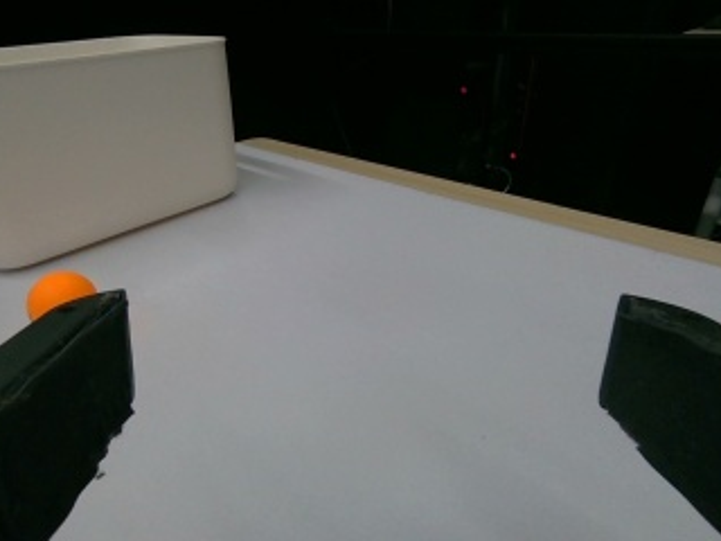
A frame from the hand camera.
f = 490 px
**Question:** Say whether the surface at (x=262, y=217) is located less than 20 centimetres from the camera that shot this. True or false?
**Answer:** false

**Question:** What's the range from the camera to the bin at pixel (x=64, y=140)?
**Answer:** The bin at pixel (x=64, y=140) sits about 34.3 centimetres away.

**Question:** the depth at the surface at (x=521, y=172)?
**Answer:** Depth: 177.1 centimetres.

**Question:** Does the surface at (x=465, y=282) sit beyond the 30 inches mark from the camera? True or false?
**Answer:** false

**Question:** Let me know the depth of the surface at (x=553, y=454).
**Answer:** 20.7 centimetres, roughly.

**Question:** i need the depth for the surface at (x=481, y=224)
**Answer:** 40.3 centimetres.

